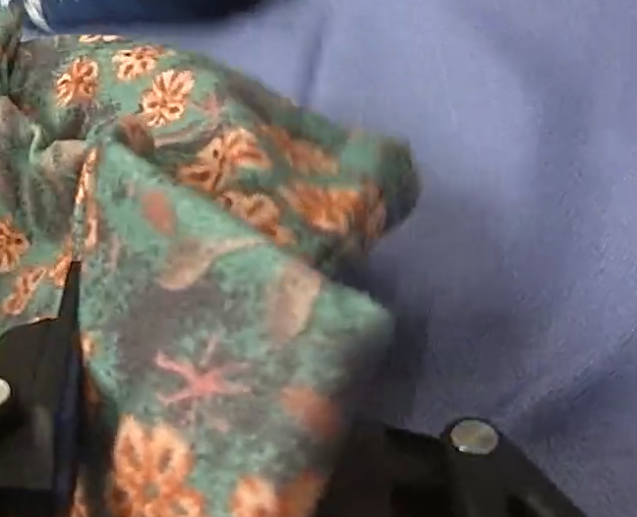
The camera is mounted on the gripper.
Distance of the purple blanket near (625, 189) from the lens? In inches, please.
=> 7.1 inches
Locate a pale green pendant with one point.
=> no pale green pendant visible
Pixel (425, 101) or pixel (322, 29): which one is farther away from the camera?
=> pixel (322, 29)
